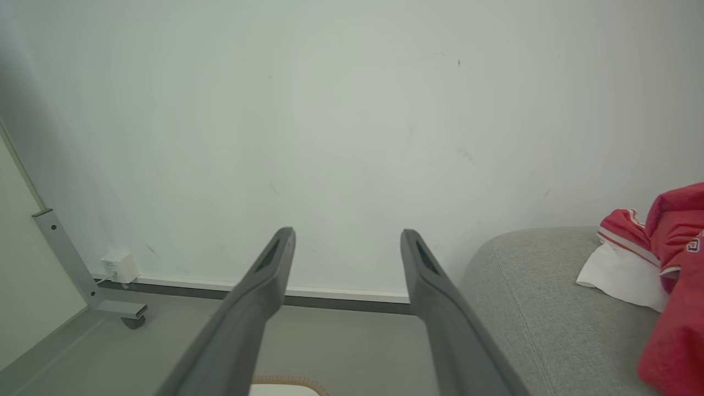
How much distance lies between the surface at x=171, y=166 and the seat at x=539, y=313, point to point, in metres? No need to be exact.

0.81 metres

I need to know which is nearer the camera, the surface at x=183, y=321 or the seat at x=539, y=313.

the seat at x=539, y=313

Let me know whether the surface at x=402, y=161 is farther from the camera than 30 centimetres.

yes

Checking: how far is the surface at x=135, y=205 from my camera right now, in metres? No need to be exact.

0.77 metres

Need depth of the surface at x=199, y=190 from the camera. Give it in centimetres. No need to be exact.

70 centimetres

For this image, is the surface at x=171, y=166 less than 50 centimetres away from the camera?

no

